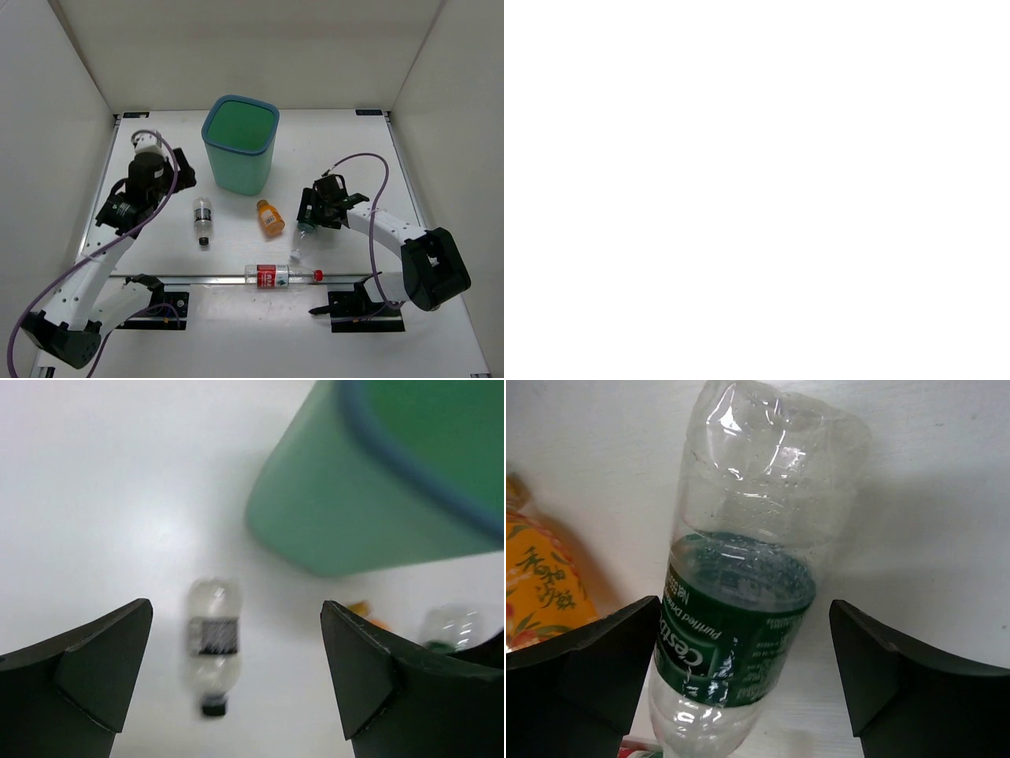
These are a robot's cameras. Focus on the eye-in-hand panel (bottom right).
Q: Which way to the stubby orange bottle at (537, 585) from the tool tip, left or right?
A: left
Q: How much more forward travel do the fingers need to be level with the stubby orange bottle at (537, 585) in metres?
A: 0.009
